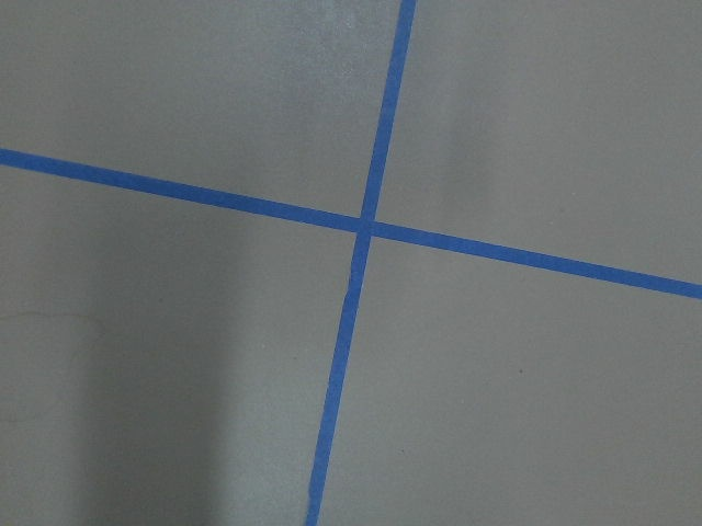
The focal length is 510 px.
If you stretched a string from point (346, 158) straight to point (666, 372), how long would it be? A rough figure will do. 28 cm.
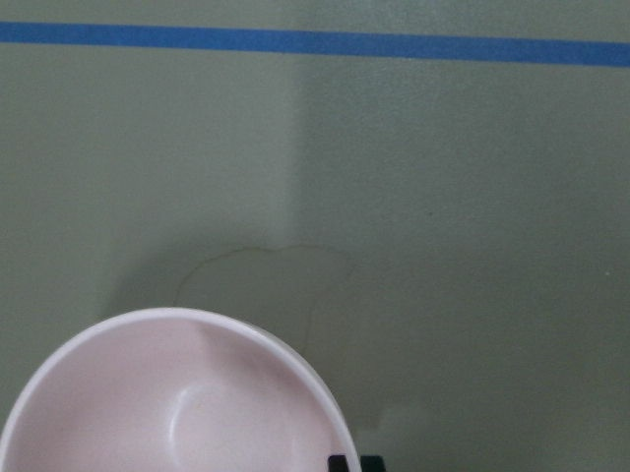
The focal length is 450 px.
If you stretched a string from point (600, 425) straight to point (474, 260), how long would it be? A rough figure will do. 8 cm.
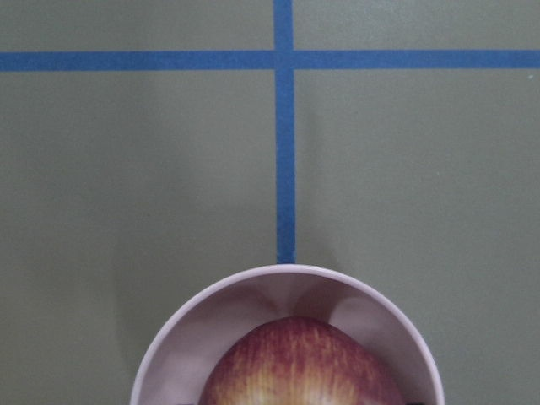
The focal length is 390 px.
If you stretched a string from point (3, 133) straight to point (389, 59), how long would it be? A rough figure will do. 20 cm.
